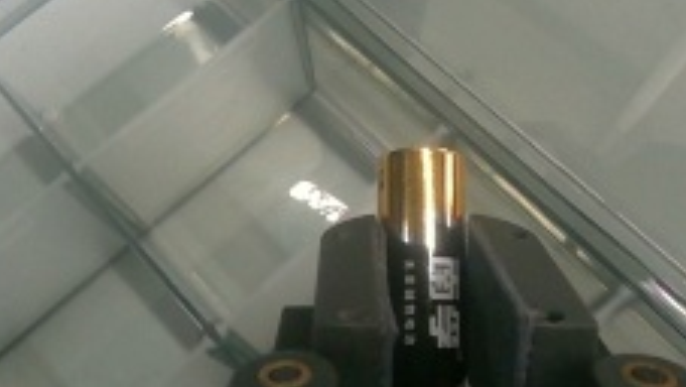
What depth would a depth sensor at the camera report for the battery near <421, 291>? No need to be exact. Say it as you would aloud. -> ninety-eight millimetres
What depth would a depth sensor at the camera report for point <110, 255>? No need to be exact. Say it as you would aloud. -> one hundred seventy millimetres
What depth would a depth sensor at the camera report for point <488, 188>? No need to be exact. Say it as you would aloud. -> one hundred seventy-four millimetres
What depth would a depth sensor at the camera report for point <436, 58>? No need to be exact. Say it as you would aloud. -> one hundred eighty-six millimetres
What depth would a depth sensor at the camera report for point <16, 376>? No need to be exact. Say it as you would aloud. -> one hundred sixty-three millimetres
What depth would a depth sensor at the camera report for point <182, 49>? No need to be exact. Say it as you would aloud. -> one hundred ninety-eight millimetres
